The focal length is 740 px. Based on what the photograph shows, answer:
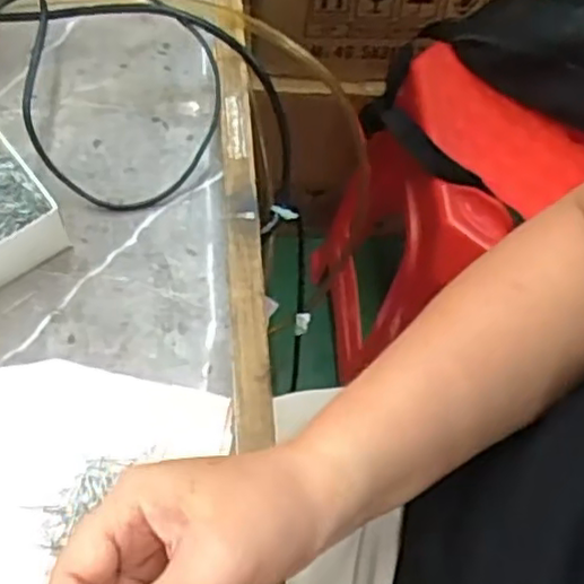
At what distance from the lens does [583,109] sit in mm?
698

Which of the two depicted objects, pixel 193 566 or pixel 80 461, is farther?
pixel 80 461

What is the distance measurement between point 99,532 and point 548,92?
0.591 metres

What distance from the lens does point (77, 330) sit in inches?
15.89

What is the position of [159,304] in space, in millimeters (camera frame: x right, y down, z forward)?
(-75, 7, 416)

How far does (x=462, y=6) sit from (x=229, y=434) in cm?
63.5

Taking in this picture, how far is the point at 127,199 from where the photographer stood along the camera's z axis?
1.474ft

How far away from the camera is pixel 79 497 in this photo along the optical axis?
357 millimetres

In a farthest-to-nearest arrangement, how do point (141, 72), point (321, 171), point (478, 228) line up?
point (321, 171)
point (478, 228)
point (141, 72)

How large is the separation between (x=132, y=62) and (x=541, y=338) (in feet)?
1.077

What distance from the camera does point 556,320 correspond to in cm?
34.8

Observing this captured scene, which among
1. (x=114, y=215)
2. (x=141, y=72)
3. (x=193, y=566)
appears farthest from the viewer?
(x=141, y=72)

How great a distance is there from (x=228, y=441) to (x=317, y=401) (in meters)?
0.137

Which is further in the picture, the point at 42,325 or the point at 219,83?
the point at 219,83

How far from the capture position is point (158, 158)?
46.8cm

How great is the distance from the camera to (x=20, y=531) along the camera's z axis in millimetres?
346

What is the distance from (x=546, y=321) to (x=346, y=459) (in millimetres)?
115

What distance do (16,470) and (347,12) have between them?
0.655m

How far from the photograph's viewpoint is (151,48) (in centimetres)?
51.5

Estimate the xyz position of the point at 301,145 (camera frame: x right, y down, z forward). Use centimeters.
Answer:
(1.0, -19.5, 100.2)

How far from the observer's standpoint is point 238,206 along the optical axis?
0.424 meters

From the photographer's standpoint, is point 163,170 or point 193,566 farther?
point 163,170

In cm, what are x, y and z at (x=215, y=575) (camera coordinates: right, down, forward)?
(-2.6, 9.5, 24.8)
